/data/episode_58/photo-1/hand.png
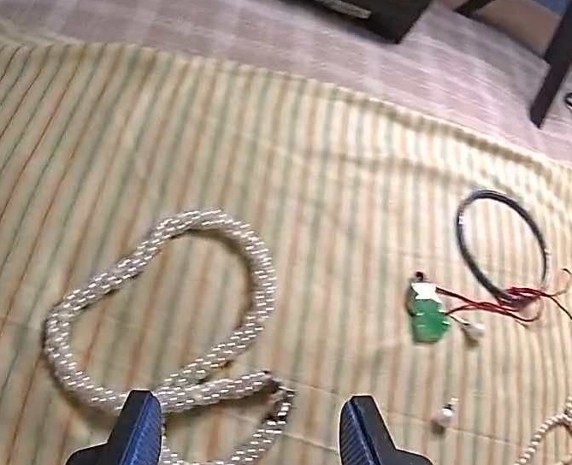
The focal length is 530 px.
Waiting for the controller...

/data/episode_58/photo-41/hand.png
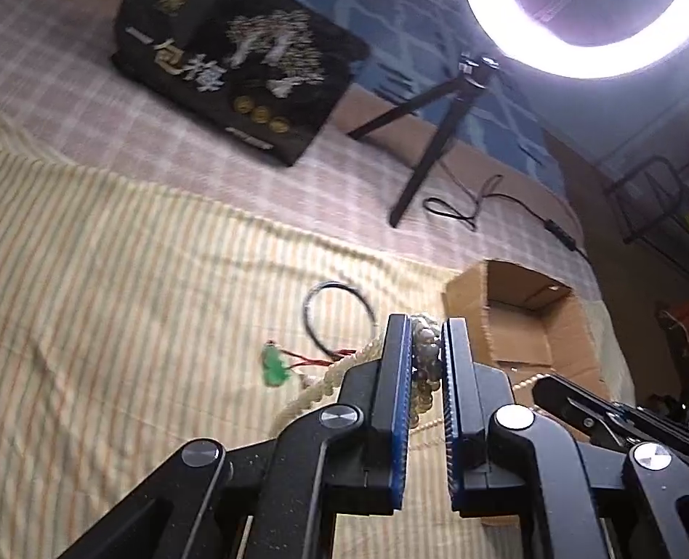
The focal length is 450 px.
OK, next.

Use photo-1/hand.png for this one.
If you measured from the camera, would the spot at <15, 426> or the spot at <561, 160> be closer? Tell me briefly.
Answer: Should be the spot at <15, 426>.
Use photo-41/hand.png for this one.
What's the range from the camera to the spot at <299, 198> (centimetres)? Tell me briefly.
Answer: 43.4 centimeters or so.
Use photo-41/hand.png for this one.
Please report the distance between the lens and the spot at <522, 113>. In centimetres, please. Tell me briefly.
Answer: 95.8 centimeters.
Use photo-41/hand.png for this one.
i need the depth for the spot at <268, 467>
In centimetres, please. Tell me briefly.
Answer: Roughly 7.2 centimeters.
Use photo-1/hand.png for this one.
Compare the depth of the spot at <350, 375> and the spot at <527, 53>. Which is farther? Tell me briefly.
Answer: I think the spot at <527, 53>.
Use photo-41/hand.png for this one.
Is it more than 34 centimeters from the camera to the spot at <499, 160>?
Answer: yes
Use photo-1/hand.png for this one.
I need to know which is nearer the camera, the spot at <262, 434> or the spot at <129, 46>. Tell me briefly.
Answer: Should be the spot at <262, 434>.
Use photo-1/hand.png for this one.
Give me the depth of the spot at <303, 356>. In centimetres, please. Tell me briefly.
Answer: Around 21.8 centimeters.
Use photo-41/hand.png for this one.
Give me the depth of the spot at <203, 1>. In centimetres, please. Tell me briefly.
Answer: About 32.7 centimeters from the camera.
